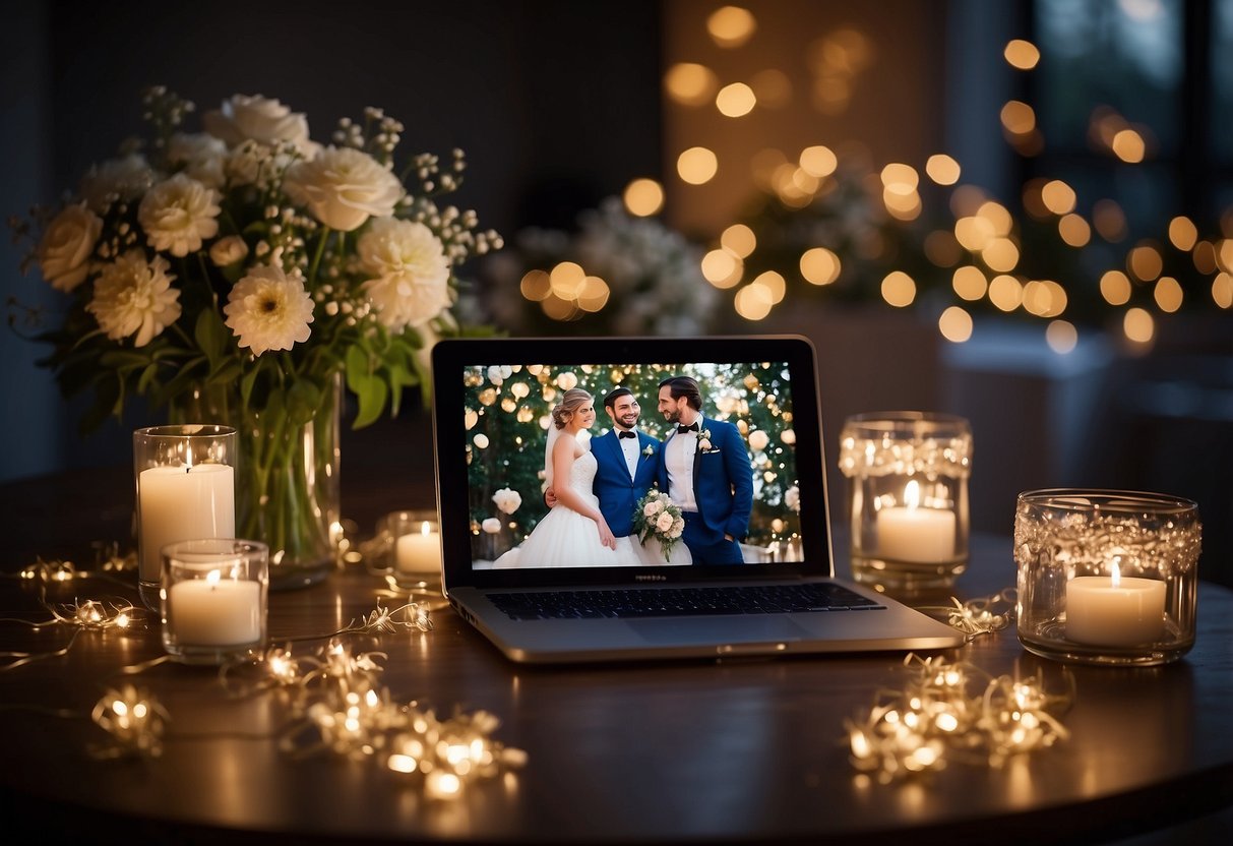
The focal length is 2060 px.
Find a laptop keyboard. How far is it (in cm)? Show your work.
Position in the image: (681, 601)
Opposite edges: (496, 604), (880, 604)
Span in pixels = 880 - 496 = 384 px
True span: about 28.6 cm
Depth = focal length * true span / span in pixels = 2060 * 28.6 / 384 = 153.4 cm
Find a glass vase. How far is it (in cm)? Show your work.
Position in the image: (282, 477)
Opposite edges: (237, 381), (323, 576)
Span in pixels = sqrt((323 - 237)^2 + (576 - 381)^2) = 213 px
True span: about 17.0 cm
Depth = focal length * true span / span in pixels = 2060 * 17.0 / 213 = 164.4 cm
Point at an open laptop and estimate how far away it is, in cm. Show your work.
Position in the image: (629, 578)
Opposite edges: (437, 436), (962, 637)
Span in pixels = sqrt((962 - 437)^2 + (637 - 436)^2) = 562 px
True span: about 42.9 cm
Depth = focal length * true span / span in pixels = 2060 * 42.9 / 562 = 157.2 cm
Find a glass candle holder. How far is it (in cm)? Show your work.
Position in the image: (1106, 575)
Opposite edges: (1014, 543), (1195, 604)
Span in pixels = sqrt((1195 - 1014)^2 + (604 - 543)^2) = 191 px
True span: about 13.4 cm
Depth = focal length * true span / span in pixels = 2060 * 13.4 / 191 = 144.5 cm
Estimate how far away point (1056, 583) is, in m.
1.46
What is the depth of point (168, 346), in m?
1.59
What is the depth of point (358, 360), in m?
1.65
